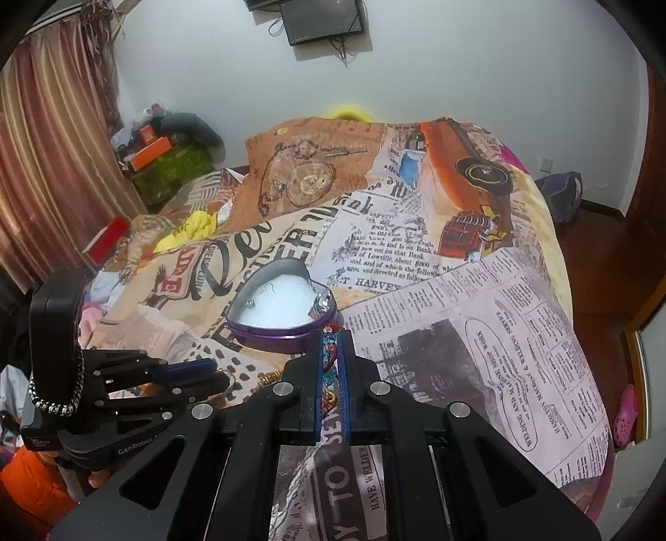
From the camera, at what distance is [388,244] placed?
301 mm

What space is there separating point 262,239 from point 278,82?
1.296 m

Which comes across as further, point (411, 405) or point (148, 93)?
point (148, 93)

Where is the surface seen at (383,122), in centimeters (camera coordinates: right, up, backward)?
(32.3, 84.2, -121.1)

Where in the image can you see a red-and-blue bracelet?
(331, 358)

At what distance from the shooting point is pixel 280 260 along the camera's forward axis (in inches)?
10.92

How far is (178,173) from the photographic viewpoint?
1370 millimetres

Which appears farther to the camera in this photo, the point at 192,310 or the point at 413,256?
the point at 192,310

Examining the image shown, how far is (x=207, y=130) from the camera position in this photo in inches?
53.93

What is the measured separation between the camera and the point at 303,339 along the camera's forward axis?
0.700ft

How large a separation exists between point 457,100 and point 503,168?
0.867 metres

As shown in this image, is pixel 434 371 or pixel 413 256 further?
pixel 413 256

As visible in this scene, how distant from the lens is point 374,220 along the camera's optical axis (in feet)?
1.104

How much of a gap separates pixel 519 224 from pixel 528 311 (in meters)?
0.298

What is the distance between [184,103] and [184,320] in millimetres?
1825

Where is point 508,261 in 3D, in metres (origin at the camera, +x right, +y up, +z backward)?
(0.213, 0.016, -0.243)

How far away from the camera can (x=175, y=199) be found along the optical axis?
1082mm

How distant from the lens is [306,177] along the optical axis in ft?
1.965
